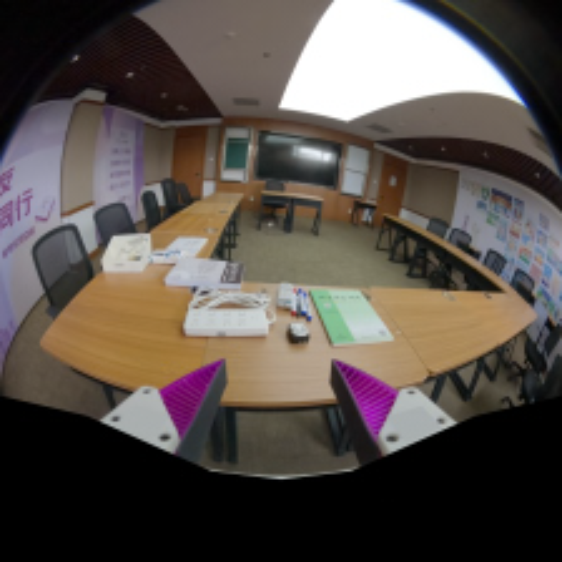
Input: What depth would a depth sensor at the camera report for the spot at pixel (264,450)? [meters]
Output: Roughly 0.88 metres
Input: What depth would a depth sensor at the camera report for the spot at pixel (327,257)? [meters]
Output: Roughly 3.34 metres
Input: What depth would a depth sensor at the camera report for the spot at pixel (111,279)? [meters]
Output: Roughly 0.69 metres
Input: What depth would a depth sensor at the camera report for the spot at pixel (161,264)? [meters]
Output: Roughly 0.85 metres
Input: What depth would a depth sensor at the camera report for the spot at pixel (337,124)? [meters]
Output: Roughly 4.17 metres
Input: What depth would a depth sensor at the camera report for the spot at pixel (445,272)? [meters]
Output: Roughly 2.66 metres
